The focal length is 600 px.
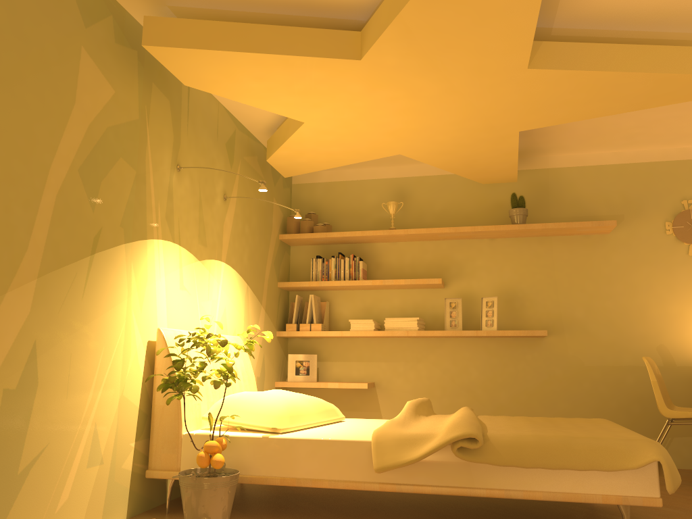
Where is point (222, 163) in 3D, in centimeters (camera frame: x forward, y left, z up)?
(393, 81, 63)

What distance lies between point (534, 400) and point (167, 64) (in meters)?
3.50

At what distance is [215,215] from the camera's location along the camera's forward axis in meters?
3.81

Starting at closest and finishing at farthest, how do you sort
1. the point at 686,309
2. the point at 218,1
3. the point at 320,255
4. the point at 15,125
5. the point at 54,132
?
the point at 15,125
the point at 54,132
the point at 218,1
the point at 686,309
the point at 320,255

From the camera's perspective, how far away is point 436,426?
2.94 m

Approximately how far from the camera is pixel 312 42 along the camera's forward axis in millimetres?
2859

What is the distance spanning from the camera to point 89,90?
103 inches

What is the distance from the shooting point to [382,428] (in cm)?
270

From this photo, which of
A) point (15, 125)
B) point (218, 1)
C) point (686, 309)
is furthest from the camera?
point (686, 309)

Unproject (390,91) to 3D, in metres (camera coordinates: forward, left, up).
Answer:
(3.20, -0.24, 0.90)

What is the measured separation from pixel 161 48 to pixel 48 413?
1.67 m

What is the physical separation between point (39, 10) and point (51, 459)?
1.74 m

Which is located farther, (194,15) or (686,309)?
(686,309)

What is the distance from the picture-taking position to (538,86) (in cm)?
313

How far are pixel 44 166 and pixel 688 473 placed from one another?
4.35m

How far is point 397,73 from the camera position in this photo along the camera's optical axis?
300 cm

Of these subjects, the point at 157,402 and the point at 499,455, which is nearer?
the point at 499,455

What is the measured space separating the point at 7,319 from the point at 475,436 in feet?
6.01

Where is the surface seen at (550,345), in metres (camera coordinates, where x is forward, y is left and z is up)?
(4.63, -1.58, -0.67)

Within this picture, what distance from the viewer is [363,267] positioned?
15.9ft

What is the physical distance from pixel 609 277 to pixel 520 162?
115 cm

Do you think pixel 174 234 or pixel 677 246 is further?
pixel 677 246

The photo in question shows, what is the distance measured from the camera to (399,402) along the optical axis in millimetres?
4819
